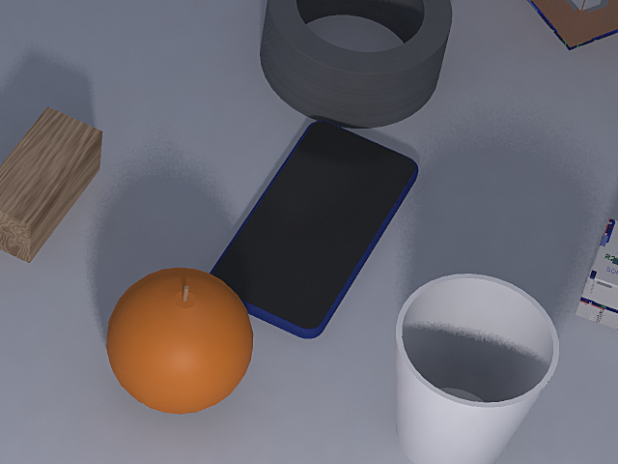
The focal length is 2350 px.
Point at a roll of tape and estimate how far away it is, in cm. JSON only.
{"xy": [351, 74], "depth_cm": 134.4}
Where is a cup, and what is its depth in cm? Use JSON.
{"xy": [470, 362], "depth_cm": 124.9}
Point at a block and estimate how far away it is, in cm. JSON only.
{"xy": [44, 180], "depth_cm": 128.3}
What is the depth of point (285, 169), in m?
1.342
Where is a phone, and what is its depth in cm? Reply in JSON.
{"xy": [315, 228], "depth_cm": 131.7}
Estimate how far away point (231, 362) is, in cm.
119.9
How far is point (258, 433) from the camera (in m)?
1.235
